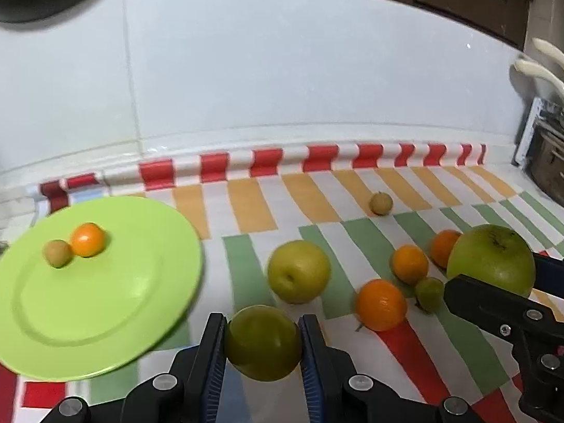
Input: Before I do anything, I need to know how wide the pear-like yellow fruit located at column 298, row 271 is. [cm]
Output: 5.0 centimetres.
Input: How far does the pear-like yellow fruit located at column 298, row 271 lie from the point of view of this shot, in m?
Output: 0.230 metres.
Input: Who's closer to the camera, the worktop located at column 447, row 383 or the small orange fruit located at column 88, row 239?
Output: The worktop.
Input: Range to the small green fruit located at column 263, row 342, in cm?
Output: 10.2 centimetres.
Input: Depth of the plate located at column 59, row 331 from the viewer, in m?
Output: 0.214 metres.
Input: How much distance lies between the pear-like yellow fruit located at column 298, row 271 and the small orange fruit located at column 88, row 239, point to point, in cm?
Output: 19.6 centimetres.
